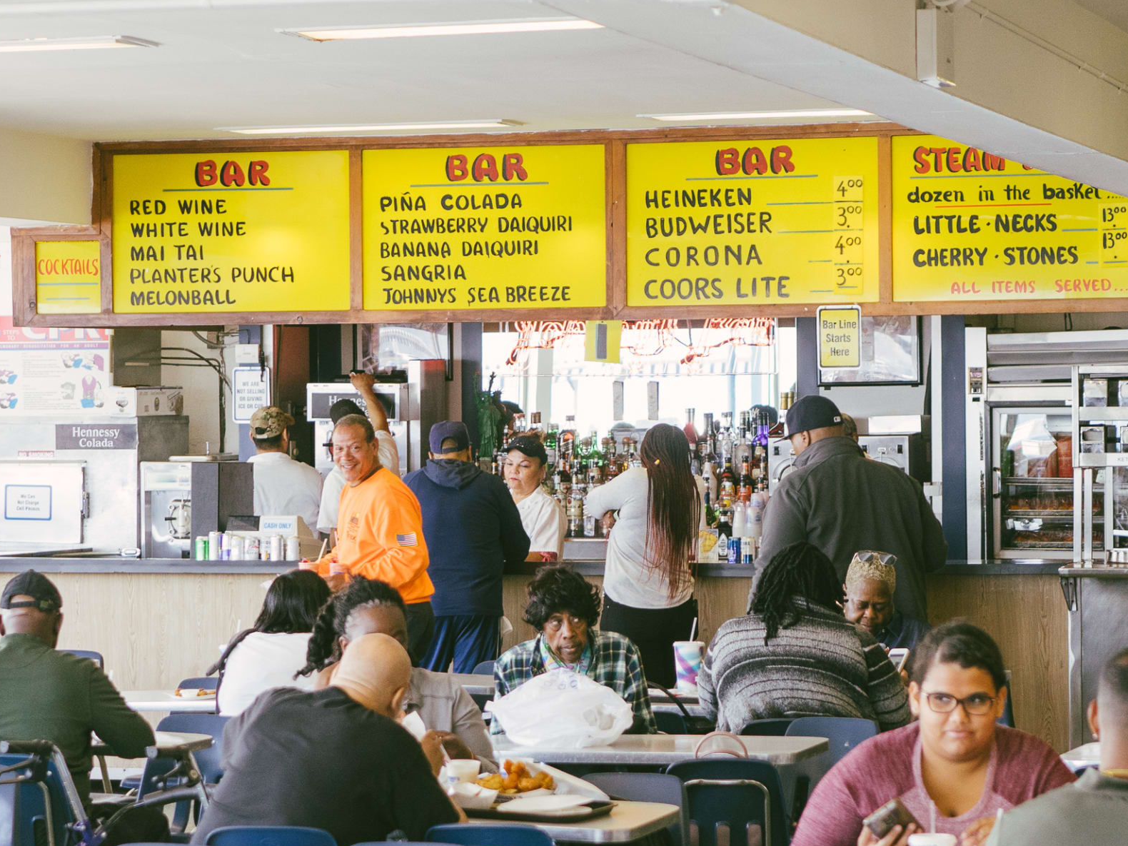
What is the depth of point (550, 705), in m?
6.598
